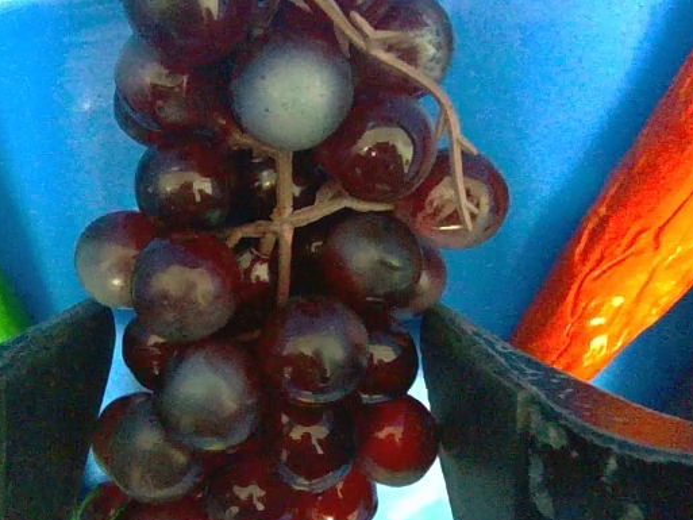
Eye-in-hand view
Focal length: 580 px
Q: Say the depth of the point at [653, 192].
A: 126 mm
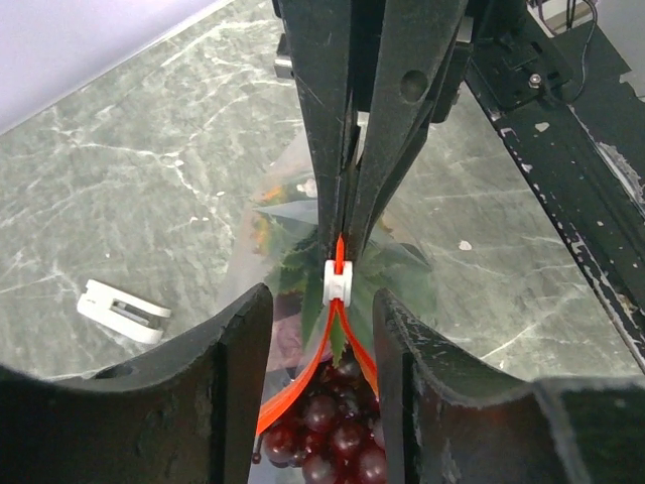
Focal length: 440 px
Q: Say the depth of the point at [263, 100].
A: 500 mm
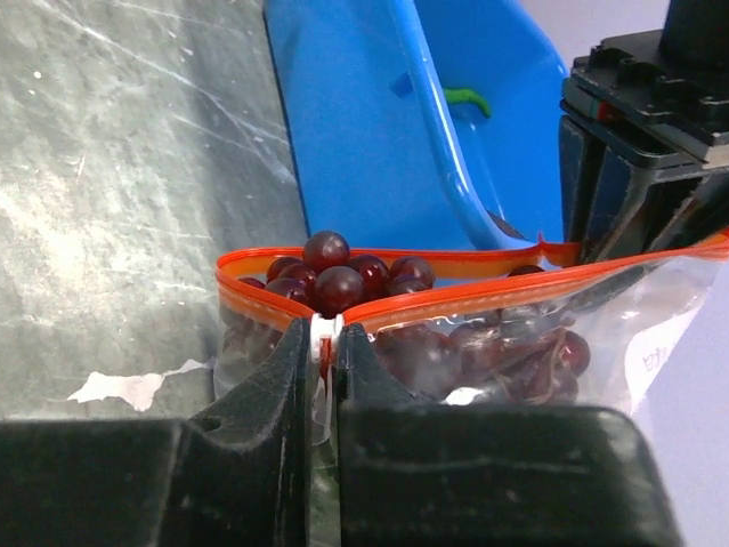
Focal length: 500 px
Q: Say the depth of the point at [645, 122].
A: 151 mm
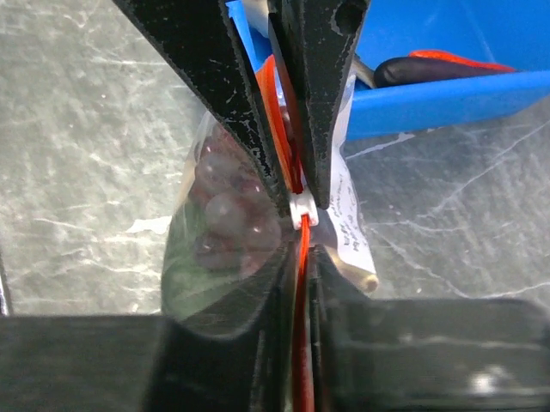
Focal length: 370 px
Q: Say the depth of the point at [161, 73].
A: 423 mm
